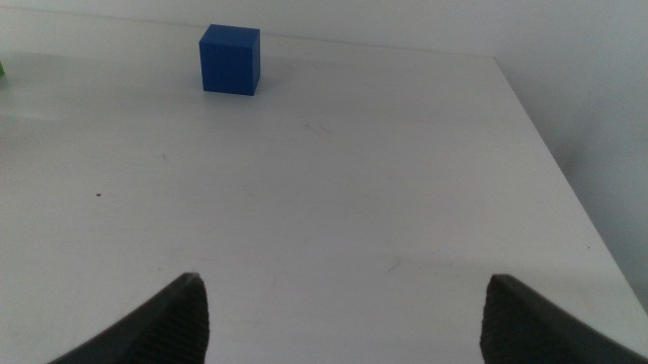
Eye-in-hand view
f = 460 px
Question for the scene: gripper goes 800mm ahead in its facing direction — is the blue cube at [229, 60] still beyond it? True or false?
false
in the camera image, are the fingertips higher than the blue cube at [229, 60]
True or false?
false
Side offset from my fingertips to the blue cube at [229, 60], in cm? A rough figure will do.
10cm left
